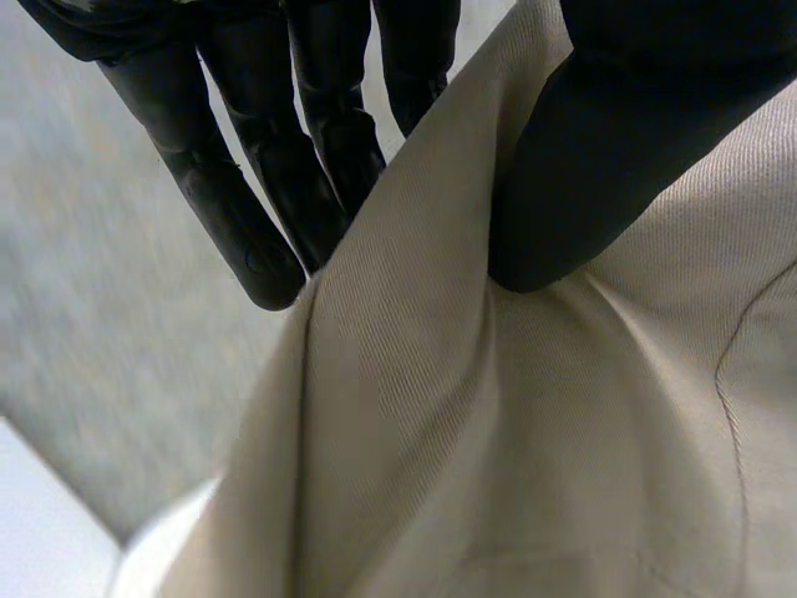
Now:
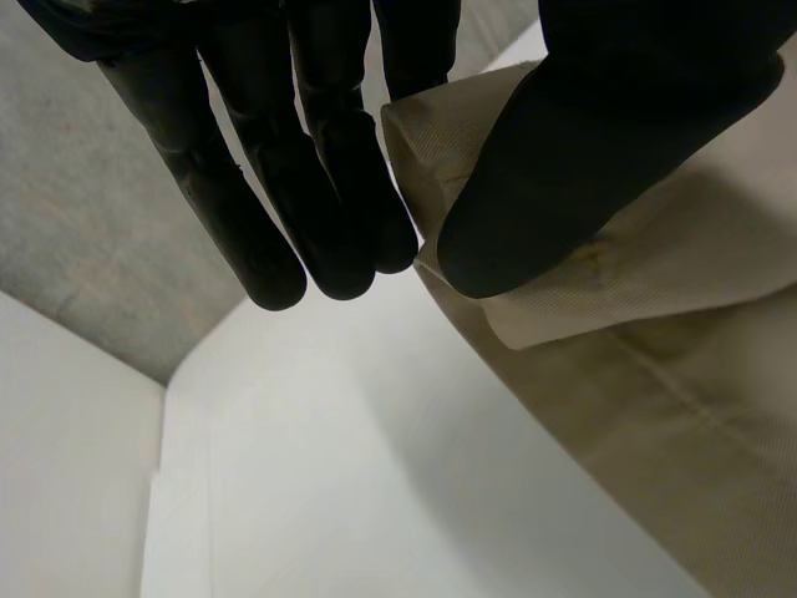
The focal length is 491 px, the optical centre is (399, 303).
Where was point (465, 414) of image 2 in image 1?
out of view
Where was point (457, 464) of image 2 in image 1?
out of view
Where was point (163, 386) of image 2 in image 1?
[120, 548]
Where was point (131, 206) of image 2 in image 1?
[152, 387]
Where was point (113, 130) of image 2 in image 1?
[160, 330]
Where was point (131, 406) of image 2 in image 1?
[91, 565]
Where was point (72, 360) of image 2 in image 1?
[57, 512]
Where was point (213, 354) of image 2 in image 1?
[179, 525]
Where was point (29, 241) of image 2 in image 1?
[62, 401]
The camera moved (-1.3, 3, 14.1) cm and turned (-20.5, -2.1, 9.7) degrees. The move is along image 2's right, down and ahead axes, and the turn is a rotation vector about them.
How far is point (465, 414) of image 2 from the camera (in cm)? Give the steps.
Match in image 1: out of view, so can't triangulate
Depth by eye ≈ 26.4 cm
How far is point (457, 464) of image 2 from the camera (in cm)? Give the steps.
Match in image 1: out of view, so can't triangulate
Depth by eye ≈ 24.7 cm
